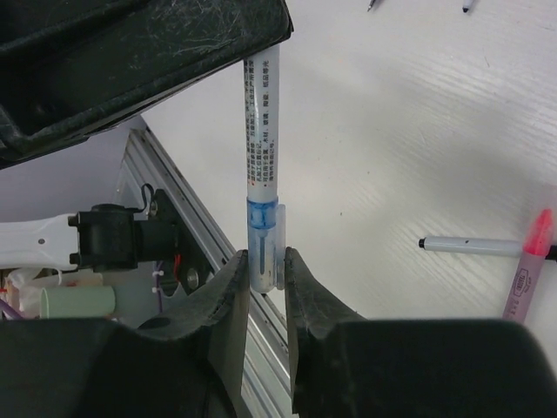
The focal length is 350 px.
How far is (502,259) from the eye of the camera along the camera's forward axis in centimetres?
21.0

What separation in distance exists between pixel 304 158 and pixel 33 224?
1.062 ft

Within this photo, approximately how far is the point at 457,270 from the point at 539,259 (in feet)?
0.176

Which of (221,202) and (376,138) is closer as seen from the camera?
(376,138)

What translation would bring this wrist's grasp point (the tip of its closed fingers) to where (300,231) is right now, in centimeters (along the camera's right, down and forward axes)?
(2.6, 0.1, 19.4)

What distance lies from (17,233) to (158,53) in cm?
40.1

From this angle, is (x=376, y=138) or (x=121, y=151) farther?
(x=121, y=151)

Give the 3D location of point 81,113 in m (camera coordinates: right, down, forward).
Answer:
(-0.054, -0.026, 0.092)

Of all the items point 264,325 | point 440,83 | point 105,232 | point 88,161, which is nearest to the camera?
point 264,325

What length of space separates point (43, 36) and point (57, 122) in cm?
2.2

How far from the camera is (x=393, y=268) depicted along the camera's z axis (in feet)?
0.881

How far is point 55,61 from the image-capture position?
93 millimetres

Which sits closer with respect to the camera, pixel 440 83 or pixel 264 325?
pixel 264 325

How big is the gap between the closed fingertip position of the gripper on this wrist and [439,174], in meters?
0.158

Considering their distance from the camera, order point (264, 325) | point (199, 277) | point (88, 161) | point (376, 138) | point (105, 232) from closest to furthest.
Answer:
1. point (264, 325)
2. point (376, 138)
3. point (105, 232)
4. point (199, 277)
5. point (88, 161)

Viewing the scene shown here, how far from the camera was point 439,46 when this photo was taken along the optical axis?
245 mm

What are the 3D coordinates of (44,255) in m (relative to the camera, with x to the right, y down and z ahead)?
(-0.272, 0.051, 0.392)

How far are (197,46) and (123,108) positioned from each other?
0.027 meters

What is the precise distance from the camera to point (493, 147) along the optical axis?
21.8 centimetres

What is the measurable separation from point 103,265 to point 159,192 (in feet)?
0.564

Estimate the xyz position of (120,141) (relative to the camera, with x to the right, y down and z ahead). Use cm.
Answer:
(-33.0, -14.4, 70.7)

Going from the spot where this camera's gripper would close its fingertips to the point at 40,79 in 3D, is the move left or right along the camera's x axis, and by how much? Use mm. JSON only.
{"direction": "left", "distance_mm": 61}

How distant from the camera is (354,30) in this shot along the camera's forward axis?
0.978 ft

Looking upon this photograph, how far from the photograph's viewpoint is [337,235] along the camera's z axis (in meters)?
0.310

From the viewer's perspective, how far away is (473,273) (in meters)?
0.224

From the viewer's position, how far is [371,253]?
11.15 inches

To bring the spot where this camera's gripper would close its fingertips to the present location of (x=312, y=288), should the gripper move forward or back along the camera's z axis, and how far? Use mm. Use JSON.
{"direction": "back", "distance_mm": 53}
